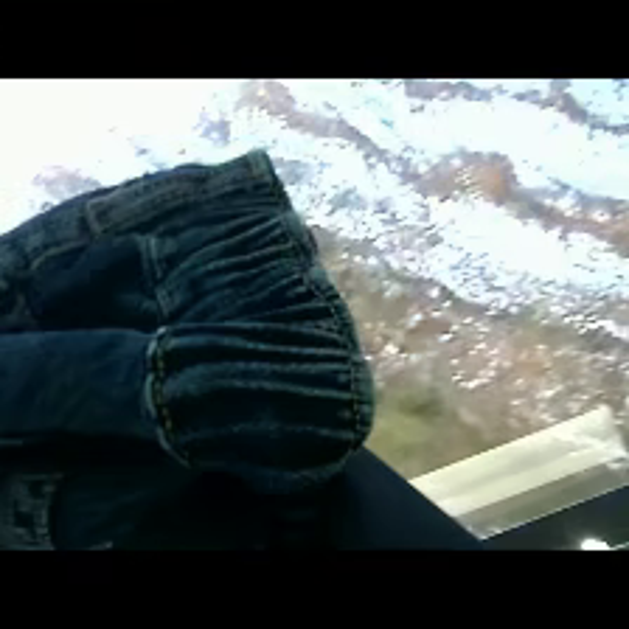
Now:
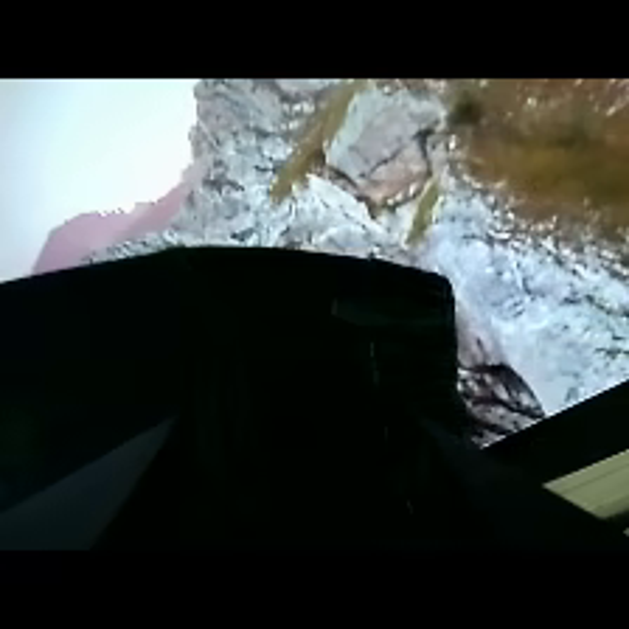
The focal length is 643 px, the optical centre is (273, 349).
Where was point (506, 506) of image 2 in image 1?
on the gripper
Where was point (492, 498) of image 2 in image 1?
on the gripper
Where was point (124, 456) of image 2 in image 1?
on the gripper
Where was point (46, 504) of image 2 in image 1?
on the gripper
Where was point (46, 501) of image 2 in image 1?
on the gripper
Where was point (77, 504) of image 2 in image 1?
on the gripper
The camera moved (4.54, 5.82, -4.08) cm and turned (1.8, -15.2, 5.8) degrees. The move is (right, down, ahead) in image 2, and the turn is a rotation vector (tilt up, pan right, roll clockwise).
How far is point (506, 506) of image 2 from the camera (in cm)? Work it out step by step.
Match in image 1: it moves with the camera, so can't triangulate
Estimated depth ≈ 11.5 cm
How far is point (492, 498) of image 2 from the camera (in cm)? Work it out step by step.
Match in image 1: it moves with the camera, so can't triangulate
Estimated depth ≈ 11.9 cm
